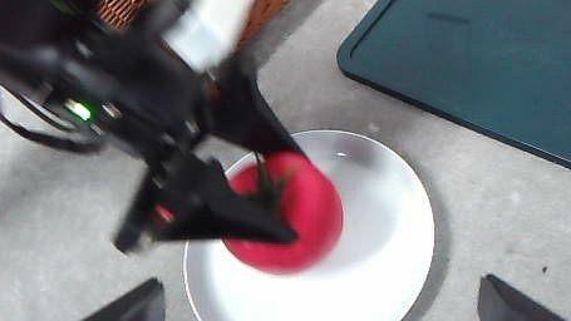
<question>Measure the sideways offset of the tomato from the jaws. I need it in mm.</question>
<answer>Left: 9 millimetres.</answer>
<question>The tomato is how far from the camera (mm)?</question>
<answer>Approximately 348 millimetres.</answer>
